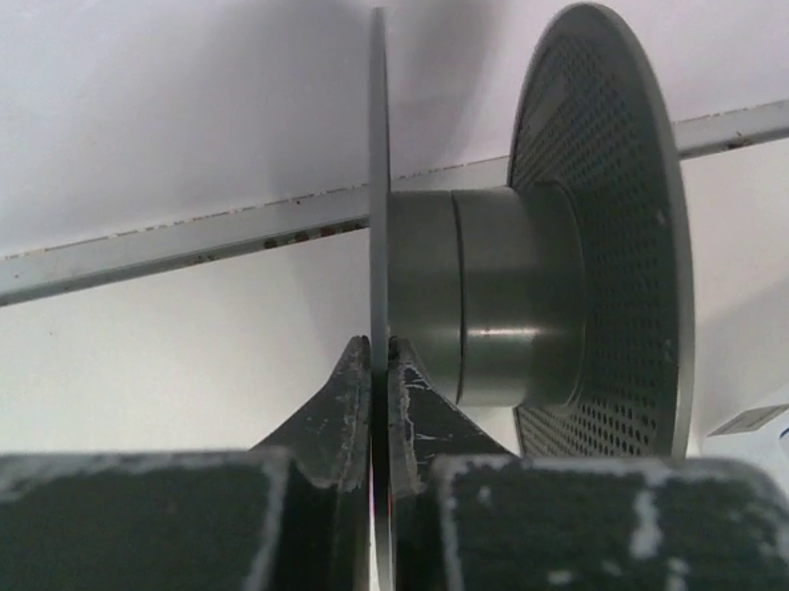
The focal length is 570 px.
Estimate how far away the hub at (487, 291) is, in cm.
17.9
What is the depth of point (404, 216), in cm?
17.3
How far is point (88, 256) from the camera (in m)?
0.301
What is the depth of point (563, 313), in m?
0.163
